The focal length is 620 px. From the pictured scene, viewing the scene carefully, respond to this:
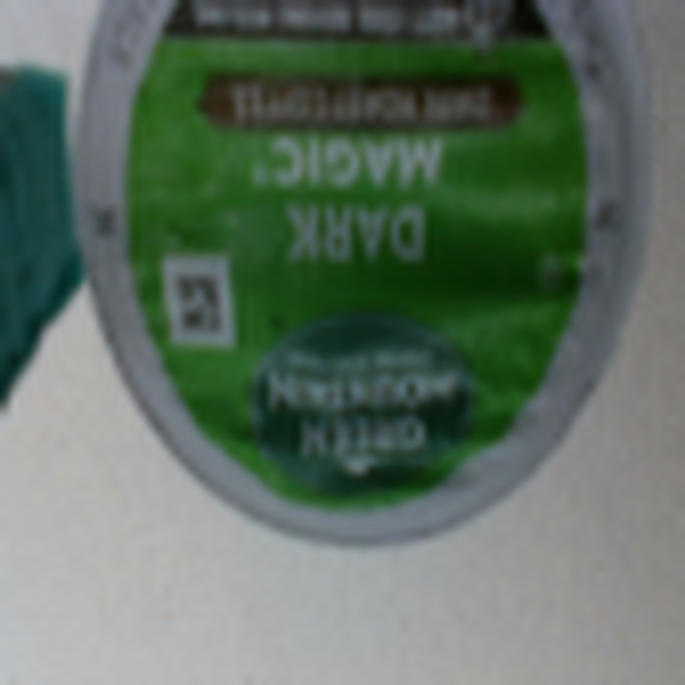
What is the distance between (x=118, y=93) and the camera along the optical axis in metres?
0.086

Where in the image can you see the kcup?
(330, 265)
